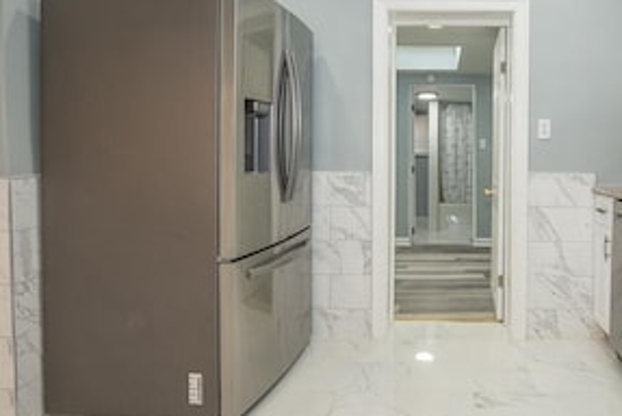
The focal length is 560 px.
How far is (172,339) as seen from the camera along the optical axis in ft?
8.18

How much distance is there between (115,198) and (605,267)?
7.80 feet

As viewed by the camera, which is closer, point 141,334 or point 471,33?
point 141,334

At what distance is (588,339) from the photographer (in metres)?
3.07

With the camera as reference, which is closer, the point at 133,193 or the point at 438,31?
the point at 133,193

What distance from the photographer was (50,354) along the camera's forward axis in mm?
2654

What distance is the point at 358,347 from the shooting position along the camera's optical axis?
3296 mm

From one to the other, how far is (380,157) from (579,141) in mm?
1178

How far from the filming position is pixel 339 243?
342cm

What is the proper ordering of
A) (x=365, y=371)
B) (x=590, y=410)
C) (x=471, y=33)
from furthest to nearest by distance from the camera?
(x=471, y=33) > (x=365, y=371) > (x=590, y=410)

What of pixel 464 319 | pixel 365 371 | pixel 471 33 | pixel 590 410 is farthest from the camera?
pixel 471 33

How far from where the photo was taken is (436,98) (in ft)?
23.7

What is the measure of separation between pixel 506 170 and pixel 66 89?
230 cm

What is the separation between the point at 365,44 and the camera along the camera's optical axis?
128 inches

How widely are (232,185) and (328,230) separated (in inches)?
45.4

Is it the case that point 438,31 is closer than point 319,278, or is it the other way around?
point 319,278

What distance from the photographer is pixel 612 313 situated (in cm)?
267

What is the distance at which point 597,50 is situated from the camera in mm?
2949

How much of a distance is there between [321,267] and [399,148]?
3950mm

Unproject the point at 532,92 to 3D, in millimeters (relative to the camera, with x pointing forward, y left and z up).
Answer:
(3059, -1289, 677)

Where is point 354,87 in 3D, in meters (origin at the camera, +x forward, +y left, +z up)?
(3.29, -0.27, 0.71)

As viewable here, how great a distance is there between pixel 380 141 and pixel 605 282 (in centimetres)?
149

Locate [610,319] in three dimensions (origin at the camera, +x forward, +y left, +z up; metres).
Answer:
(2.72, -1.56, -0.59)
